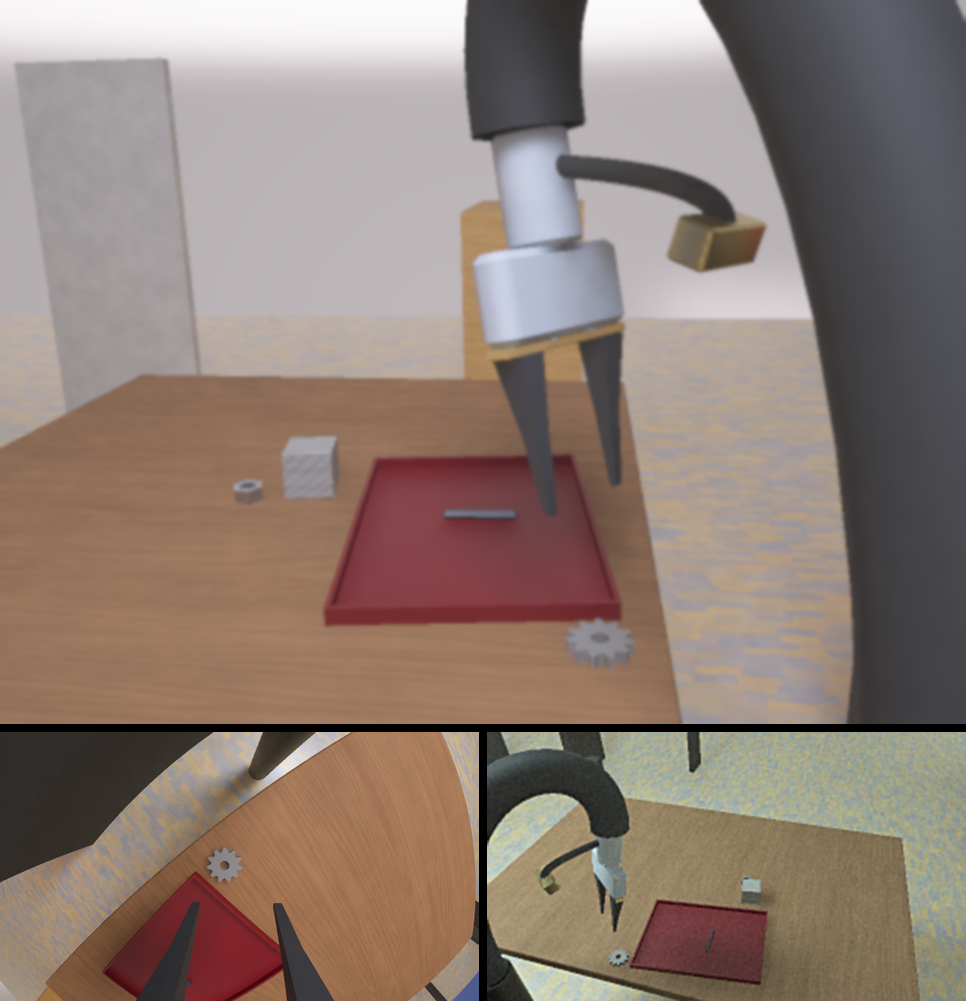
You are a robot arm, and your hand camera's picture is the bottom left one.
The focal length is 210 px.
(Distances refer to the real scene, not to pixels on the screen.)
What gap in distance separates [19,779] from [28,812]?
0.14 m

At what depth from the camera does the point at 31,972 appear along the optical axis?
4.321ft

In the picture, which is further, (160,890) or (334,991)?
(334,991)

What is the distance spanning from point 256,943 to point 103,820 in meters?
0.91

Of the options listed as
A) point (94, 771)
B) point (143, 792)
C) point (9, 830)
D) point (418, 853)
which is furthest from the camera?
point (143, 792)

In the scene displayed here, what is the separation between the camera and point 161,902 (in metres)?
0.29

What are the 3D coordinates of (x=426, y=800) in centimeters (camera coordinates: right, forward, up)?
(32.5, 25.0, 11.5)

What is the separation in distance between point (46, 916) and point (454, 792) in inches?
84.97

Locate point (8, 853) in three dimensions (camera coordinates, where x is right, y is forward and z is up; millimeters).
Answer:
(-674, 346, 38)

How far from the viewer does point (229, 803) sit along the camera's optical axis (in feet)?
3.09

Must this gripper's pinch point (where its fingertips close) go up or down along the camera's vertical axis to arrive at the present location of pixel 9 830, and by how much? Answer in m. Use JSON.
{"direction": "up", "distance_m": 0.123}

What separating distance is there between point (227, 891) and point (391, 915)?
29.9 centimetres

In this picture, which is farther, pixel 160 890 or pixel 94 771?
pixel 94 771

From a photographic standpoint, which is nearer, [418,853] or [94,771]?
[418,853]

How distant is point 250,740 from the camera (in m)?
0.86

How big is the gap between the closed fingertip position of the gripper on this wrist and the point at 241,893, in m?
0.12

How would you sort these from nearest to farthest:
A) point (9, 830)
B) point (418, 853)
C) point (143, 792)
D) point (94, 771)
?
point (418, 853)
point (9, 830)
point (94, 771)
point (143, 792)

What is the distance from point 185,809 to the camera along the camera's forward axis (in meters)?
0.94

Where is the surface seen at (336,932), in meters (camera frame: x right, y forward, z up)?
(0.160, 0.311, -0.109)

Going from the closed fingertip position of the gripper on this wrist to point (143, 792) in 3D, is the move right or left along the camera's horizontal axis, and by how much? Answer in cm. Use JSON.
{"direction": "left", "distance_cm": 46.6}

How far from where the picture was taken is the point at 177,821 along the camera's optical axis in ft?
3.14

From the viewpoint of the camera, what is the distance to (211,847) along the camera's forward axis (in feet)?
0.88

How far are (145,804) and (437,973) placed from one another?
1359 mm

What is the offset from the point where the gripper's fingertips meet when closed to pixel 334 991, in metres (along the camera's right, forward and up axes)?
(0.200, 0.189, -0.232)

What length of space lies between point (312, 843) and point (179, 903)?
0.20m

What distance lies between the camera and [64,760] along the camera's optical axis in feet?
1.05

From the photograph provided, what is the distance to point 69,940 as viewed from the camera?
3.805ft
